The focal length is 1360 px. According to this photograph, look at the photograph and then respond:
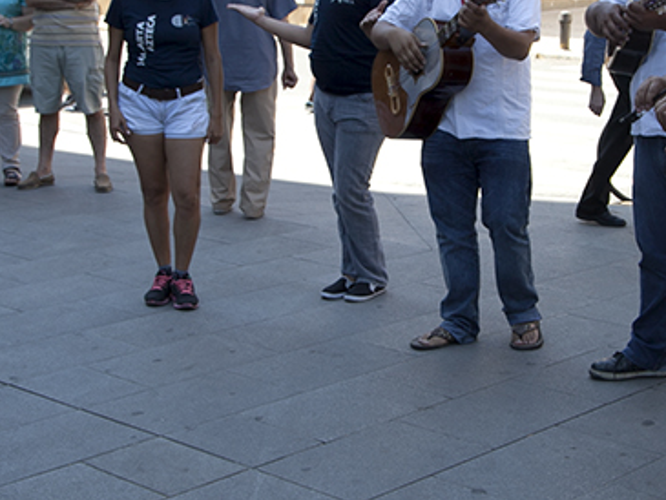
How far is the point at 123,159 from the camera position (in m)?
11.4

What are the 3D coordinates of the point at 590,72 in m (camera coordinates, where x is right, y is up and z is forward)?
(1.52, 1.05, 7.97)

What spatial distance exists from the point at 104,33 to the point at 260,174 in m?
12.7

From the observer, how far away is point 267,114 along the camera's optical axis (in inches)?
352

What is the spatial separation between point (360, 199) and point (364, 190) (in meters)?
0.05

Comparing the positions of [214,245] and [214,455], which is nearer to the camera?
[214,455]

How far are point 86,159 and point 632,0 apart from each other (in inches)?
285

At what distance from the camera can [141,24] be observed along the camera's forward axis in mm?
6803

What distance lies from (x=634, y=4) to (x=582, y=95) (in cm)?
1074

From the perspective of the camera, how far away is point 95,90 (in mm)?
9781

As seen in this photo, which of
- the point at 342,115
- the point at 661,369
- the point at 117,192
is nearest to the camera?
the point at 661,369

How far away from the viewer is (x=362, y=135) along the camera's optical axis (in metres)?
6.78

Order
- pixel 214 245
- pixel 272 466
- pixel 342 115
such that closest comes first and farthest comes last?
1. pixel 272 466
2. pixel 342 115
3. pixel 214 245

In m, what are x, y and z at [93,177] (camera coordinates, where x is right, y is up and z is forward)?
(-1.81, 0.55, 10.50)

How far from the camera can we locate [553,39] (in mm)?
21513

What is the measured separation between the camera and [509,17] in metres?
5.65

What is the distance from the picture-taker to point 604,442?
4.96 meters

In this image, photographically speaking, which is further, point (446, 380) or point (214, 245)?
point (214, 245)

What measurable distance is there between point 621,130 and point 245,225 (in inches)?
96.8

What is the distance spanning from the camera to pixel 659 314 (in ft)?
18.2

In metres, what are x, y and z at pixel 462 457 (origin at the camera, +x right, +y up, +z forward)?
(0.46, -0.73, 4.83)

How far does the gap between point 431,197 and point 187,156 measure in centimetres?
138

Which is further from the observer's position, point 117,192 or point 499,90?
point 117,192
